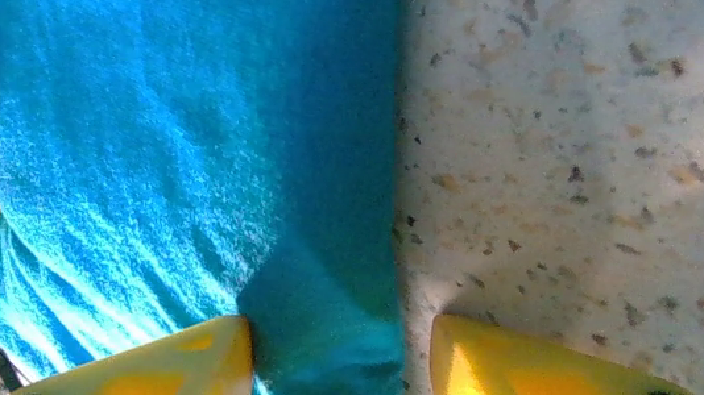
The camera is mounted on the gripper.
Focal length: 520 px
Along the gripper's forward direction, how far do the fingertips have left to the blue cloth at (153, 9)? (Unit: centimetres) Something like 1.7 centimetres.
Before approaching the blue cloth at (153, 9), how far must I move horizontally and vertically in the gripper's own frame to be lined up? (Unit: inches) It's 1.2 inches to the left and 2.2 inches up in the gripper's frame.
